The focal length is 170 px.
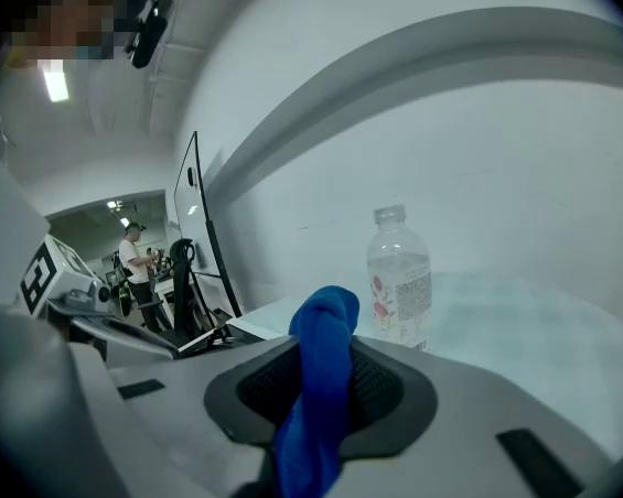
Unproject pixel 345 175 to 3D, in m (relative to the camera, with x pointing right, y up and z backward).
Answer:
(0.129, 0.285, -0.603)

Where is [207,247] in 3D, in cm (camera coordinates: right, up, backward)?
(-62.2, 1.1, -92.4)

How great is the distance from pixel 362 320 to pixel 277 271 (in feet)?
2.52

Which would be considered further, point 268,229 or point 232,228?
point 232,228

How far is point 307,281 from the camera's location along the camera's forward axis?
88.5 centimetres

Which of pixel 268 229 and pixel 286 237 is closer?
pixel 286 237

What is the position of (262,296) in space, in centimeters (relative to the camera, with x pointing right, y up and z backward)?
(-38.5, -37.6, -126.9)

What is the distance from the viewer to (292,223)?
0.85 metres

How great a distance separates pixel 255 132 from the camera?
672 millimetres

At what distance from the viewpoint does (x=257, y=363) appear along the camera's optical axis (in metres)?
0.07

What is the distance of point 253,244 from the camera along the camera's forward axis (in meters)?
1.17

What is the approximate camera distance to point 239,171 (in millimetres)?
1029

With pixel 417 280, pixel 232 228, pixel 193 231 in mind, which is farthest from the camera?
pixel 232 228

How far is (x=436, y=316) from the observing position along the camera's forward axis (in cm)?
27.9

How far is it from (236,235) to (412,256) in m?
1.36

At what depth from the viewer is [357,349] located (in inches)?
3.09

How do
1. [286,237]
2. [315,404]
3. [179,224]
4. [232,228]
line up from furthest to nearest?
[179,224] > [232,228] > [286,237] > [315,404]

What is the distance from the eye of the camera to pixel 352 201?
0.61 meters

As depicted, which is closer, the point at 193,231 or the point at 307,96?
the point at 307,96

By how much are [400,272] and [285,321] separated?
1.186ft

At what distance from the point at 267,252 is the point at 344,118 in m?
0.86

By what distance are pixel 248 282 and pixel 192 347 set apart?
3.895 ft

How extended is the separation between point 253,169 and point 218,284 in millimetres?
1656
